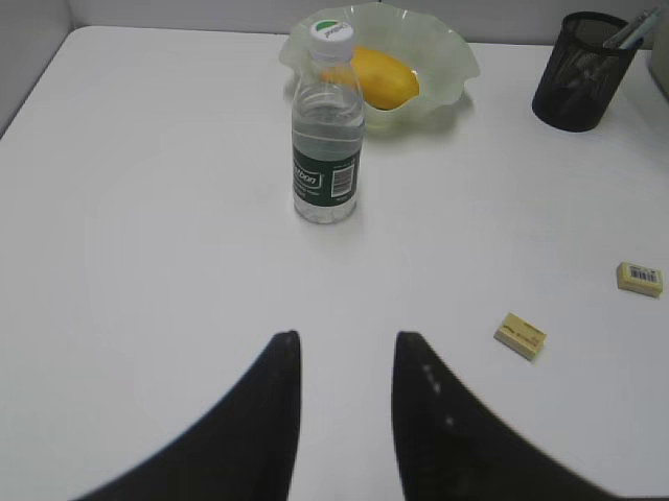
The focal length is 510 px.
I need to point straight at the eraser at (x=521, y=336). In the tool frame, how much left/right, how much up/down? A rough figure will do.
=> Right by 5 inches, down by 5 inches
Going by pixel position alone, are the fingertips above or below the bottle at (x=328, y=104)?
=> Below
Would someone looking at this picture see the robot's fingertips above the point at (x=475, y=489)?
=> Yes
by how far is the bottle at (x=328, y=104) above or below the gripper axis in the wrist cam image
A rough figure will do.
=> Up by 1 inch
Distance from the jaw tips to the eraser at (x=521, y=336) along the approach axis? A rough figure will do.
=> 9 inches
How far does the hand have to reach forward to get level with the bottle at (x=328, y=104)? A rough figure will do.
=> 12 inches
